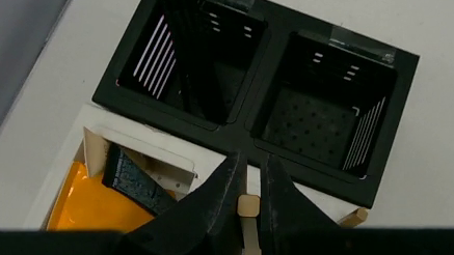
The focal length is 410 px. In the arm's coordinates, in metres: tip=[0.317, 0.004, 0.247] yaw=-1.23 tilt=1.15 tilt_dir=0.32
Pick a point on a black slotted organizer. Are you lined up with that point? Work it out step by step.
Black slotted organizer: at (181, 75)
Spot straight below the gripper: (251, 186)
Error right in the image ~ -0.055 m
Error up in the image ~ 0.090 m
Image right, in the arm's axes = (cos(yaw), sin(yaw)) = (cos(-1.23), sin(-1.23)) = (0.334, -0.942)
Image up, in the arm's axes = (-sin(yaw), cos(yaw)) = (0.942, 0.334)
Move = error right * image right + error up * image up = -0.055 * (0.334, -0.942) + 0.090 * (0.942, 0.334) = (0.066, 0.082) m
New position = tip + move = (0.317, 0.004) + (0.066, 0.082) = (0.383, 0.086) m
Distance to move = sqrt(0.066**2 + 0.082**2) = 0.105 m
Lined up (within 0.02 m)? 0.105 >= 0.02, so no
